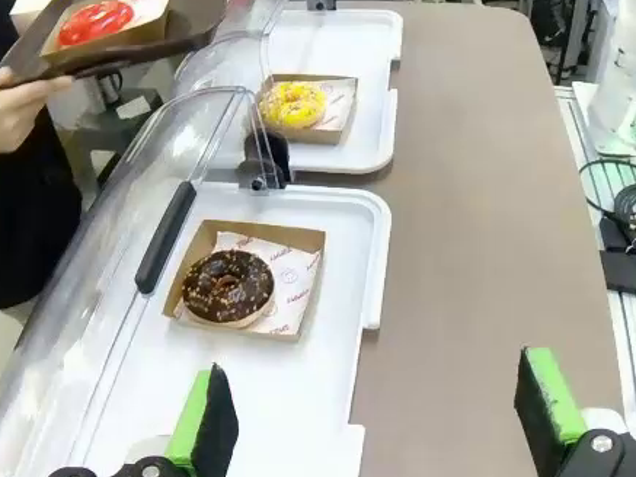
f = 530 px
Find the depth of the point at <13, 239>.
66.1 centimetres
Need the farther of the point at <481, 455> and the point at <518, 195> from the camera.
The point at <518, 195>
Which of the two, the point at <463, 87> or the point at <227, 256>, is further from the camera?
The point at <463, 87>
